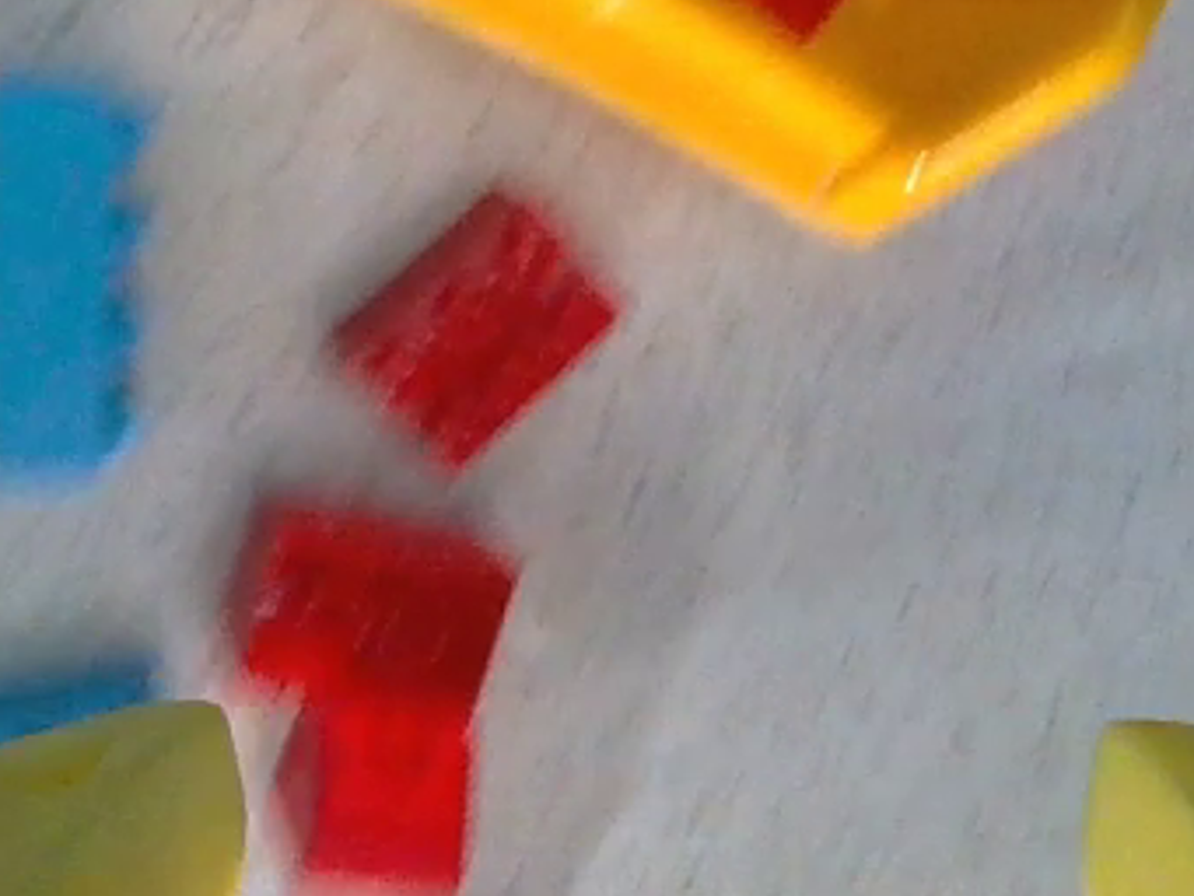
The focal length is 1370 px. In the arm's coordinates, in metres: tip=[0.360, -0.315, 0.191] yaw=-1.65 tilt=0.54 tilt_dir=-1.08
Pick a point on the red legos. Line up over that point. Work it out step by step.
Red legos: pixel (372, 603)
Where the gripper would land: (227, 311)
Gap right in the image: about 0.019 m
Gap up in the image: about -0.053 m
Image right, in the arm's axes = (cos(yaw), sin(yaw)) = (cos(-1.65), sin(-1.65)) = (-0.079, -0.997)
Image up, in the arm's axes = (-sin(yaw), cos(yaw)) = (0.997, -0.079)
Move = gap right * image right + gap up * image up = 0.019 * (-0.079, -0.997) + (-0.053) * (0.997, -0.079) = (-0.054, -0.015) m
Target = tip + move = (0.360, -0.315) + (-0.054, -0.015) = (0.306, -0.330) m
Length of the move = sqrt((-0.054)^2 + (-0.015)^2) = 0.056 m
Lined up already (within 0.02 m)? 0.056 >= 0.02, so no
